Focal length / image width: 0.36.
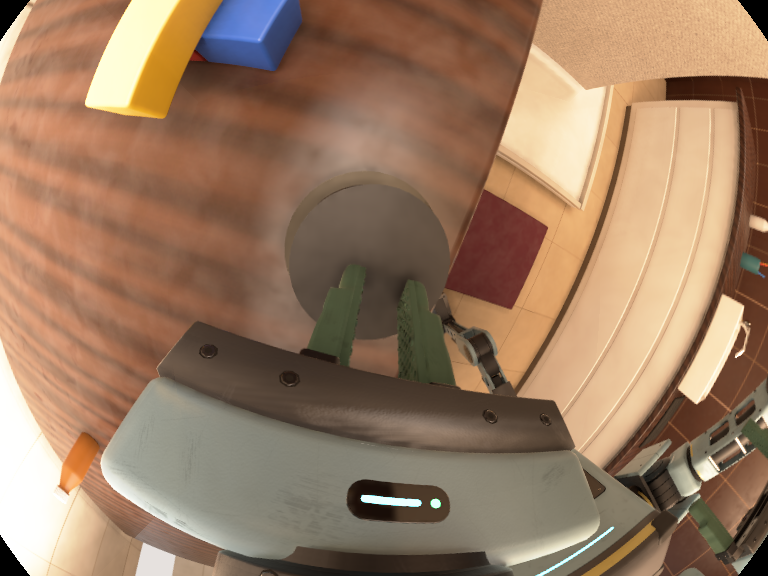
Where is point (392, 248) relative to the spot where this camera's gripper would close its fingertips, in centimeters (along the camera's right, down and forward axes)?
(0.6, -2.2, -0.3)

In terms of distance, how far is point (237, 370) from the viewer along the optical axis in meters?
0.05

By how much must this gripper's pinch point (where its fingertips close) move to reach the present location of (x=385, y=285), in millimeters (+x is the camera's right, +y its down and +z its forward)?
(2, -2, 4)

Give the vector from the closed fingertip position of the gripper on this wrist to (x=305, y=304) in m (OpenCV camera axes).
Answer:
(-0.044, 0.009, 0.000)

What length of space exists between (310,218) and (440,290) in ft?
0.28

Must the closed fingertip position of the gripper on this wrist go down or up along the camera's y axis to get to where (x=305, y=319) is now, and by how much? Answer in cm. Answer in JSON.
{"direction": "down", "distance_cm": 2.5}

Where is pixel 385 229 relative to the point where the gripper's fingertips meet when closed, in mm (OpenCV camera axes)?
(2, -31, -8)

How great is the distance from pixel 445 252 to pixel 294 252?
0.09 meters

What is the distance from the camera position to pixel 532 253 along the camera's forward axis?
4.069 ft

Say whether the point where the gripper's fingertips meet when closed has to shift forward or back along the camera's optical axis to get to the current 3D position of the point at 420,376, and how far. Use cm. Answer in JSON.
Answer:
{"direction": "back", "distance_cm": 6.5}

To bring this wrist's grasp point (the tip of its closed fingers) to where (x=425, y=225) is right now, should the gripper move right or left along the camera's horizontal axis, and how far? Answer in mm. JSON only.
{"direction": "right", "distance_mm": 24}

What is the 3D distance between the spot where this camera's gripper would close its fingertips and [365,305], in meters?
0.01

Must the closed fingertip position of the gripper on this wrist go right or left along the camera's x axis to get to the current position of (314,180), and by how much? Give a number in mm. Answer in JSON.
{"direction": "left", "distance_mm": 48}

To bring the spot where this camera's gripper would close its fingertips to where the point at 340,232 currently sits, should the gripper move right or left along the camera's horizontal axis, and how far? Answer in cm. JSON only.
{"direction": "left", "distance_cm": 2.2}

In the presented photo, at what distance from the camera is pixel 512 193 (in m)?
1.13

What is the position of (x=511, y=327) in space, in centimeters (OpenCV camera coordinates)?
(71.1, 22.0, 141.1)

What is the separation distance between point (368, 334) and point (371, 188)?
0.281 feet

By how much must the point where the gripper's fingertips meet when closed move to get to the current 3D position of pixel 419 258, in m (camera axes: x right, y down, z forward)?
(0.021, -0.017, 0.002)

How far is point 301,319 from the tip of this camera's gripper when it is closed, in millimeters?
94

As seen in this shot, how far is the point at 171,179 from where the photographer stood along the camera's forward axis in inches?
6.06
